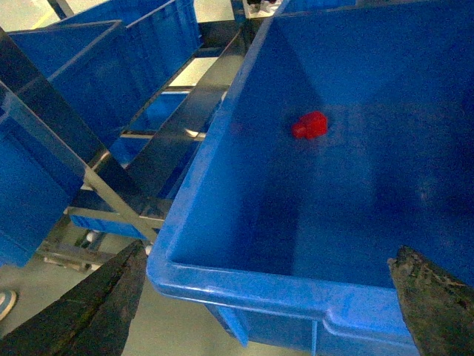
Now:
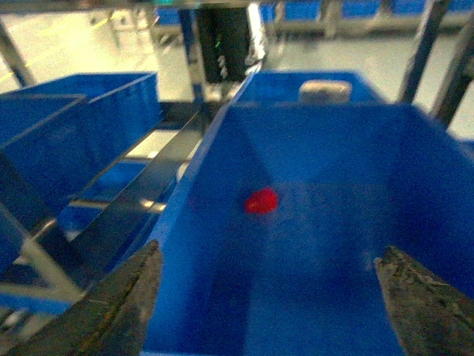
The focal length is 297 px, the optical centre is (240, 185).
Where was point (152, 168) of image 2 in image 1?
[193, 98]
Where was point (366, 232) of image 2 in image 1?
[427, 156]
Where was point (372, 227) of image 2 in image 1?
[434, 150]
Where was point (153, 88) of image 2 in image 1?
[189, 7]
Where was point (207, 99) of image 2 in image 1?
[249, 16]
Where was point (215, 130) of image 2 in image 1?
[258, 46]
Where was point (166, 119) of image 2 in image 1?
[205, 44]
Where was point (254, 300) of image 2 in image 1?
[301, 224]
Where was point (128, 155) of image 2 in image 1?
[171, 85]
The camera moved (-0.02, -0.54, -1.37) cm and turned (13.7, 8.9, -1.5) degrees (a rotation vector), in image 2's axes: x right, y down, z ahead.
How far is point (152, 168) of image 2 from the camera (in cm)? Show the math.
In image 1: (193, 98)
Lens distortion: small
Corrected for the turn = (193, 98) rotated by (-13.7, -8.9, 1.5) degrees = (148, 168)
Parallax in x = 148 - 152 = -4 px, too small to triangulate
Estimated depth ≈ 66.2 cm
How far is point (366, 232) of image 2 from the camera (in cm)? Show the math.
In image 1: (427, 156)
Lens distortion: small
Corrected for the turn = (427, 156) rotated by (-13.7, -8.9, 1.5) degrees = (369, 231)
Parallax in x = 369 - 366 = 3 px, too small to triangulate
Estimated depth ≈ 49.8 cm
